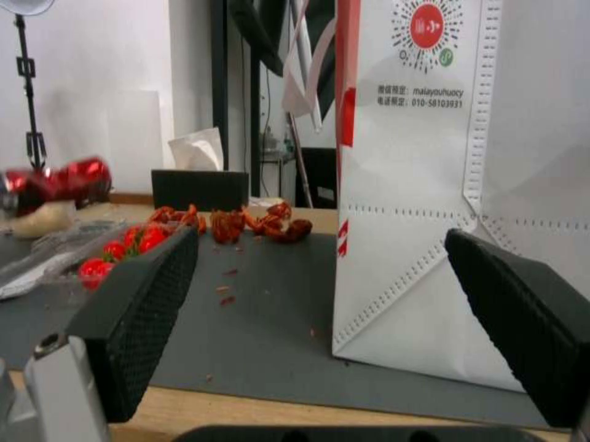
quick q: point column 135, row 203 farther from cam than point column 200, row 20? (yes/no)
No
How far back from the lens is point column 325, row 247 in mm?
527
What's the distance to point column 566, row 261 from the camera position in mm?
198
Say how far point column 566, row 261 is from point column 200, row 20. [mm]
1071
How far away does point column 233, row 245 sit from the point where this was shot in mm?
517
